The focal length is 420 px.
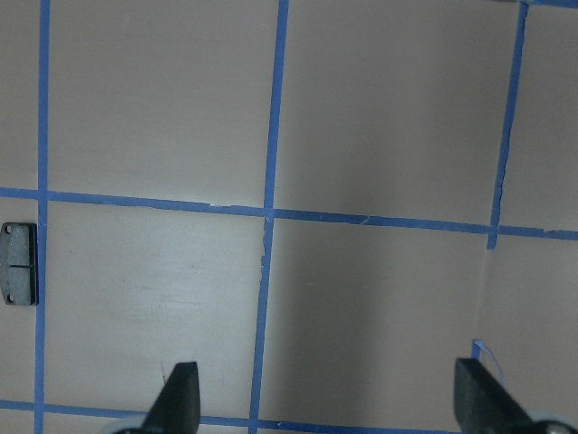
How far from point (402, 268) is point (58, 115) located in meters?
0.397

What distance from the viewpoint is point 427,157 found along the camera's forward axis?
1.453 ft

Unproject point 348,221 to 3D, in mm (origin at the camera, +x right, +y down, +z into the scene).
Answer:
(59, 6, 449)

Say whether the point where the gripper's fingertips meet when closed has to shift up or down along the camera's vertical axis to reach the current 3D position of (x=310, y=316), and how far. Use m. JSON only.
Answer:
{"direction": "down", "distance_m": 0.051}

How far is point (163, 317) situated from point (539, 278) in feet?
1.365

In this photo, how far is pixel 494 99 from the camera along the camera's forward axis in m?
0.437

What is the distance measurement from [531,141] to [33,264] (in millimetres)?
543

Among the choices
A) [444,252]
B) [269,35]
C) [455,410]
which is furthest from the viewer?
[444,252]

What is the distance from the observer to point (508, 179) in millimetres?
447

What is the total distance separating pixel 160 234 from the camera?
1.468 feet

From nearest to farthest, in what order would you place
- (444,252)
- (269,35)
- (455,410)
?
1. (455,410)
2. (269,35)
3. (444,252)

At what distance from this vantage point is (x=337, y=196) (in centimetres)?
44.6

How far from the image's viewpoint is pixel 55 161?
17.21 inches

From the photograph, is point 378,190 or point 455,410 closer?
point 455,410

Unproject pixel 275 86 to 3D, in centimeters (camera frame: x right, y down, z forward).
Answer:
(-1.8, -13.4, 43.2)

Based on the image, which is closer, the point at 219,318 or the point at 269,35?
the point at 269,35

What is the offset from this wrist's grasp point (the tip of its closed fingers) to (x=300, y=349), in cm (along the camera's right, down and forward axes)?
(-0.4, 8.9, 30.3)

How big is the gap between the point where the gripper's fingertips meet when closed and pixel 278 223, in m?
0.293

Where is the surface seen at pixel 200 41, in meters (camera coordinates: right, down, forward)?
(-0.094, -0.179, 0.426)

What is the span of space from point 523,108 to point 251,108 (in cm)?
28.6

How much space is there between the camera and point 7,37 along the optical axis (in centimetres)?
42.3

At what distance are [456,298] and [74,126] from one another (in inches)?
17.63

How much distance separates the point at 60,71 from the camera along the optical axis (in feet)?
1.402

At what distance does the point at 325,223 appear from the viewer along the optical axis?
44.9 centimetres

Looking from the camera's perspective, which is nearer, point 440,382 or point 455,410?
point 455,410

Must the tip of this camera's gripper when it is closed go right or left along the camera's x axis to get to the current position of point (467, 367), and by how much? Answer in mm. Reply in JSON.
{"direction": "right", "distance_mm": 45}

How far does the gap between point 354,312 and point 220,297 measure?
0.147 m
